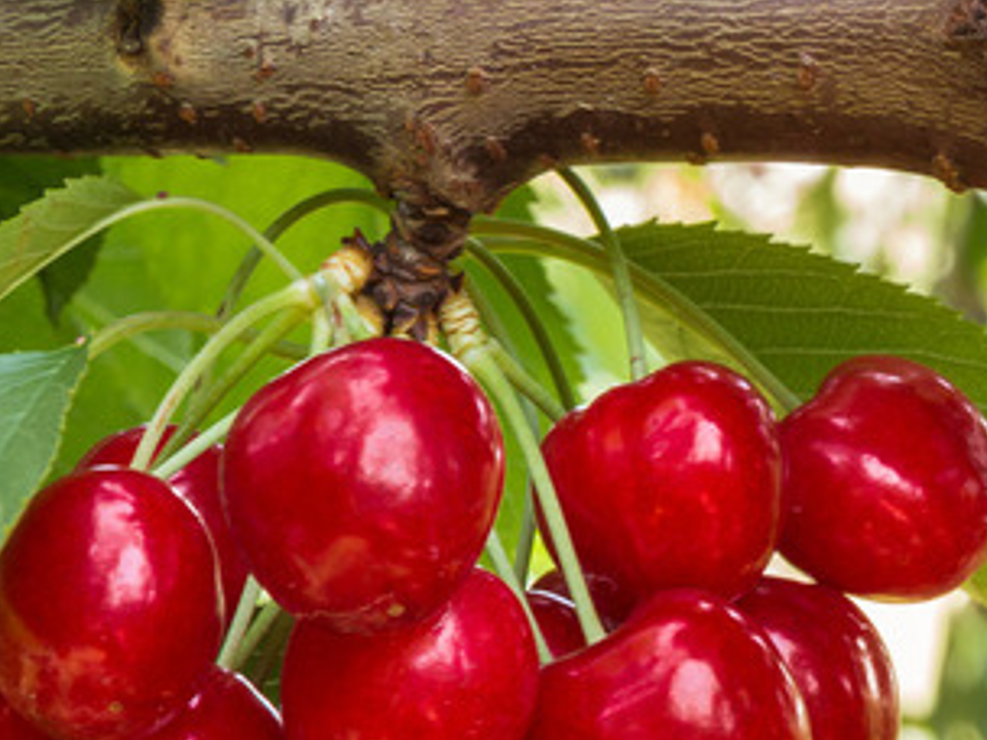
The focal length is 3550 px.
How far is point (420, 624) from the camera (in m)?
0.280
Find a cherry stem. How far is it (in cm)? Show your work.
Location: (527, 443)
Edges: (456, 293), (602, 641)
Size in the image = sqrt((602 - 456)^2 + (641 - 293)^2) = 377 px
Real size ≈ 3.3 cm
Depth = focal length * real size / size in the image = 3550 * 3.3 / 377 = 31.1 cm
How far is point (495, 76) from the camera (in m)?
0.302
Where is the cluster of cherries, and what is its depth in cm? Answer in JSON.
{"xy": [439, 709], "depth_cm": 27.7}
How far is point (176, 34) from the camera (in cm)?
31.2
